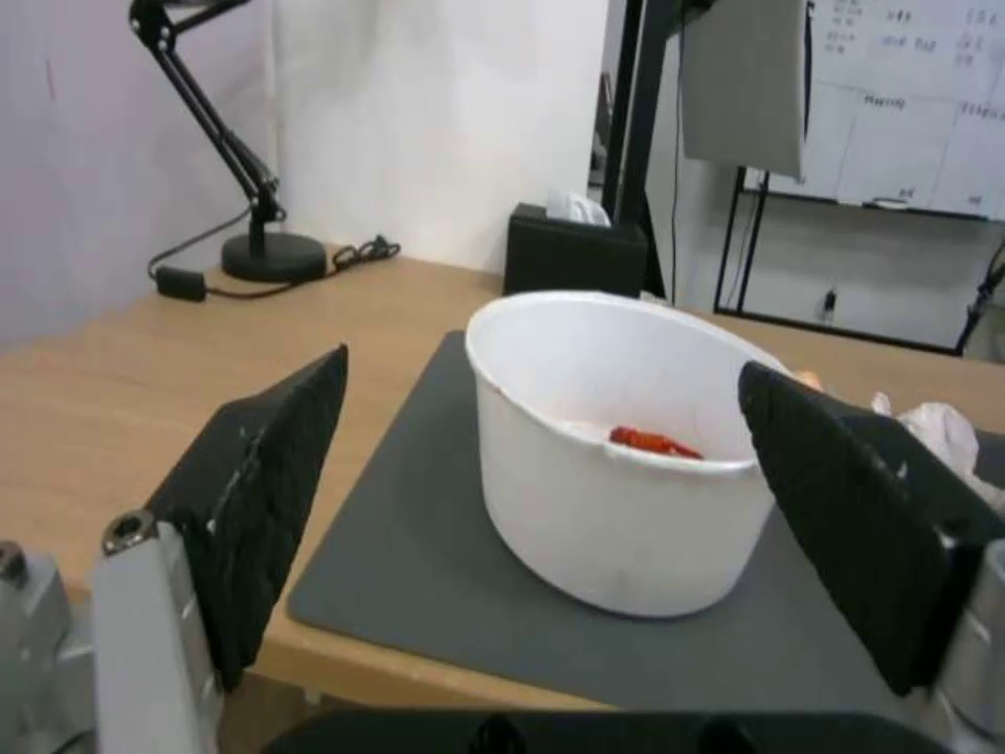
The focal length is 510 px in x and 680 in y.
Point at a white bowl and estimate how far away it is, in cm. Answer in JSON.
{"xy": [640, 532], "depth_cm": 27.4}
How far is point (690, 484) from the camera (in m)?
0.259
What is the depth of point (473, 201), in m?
0.859
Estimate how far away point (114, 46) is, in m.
0.850
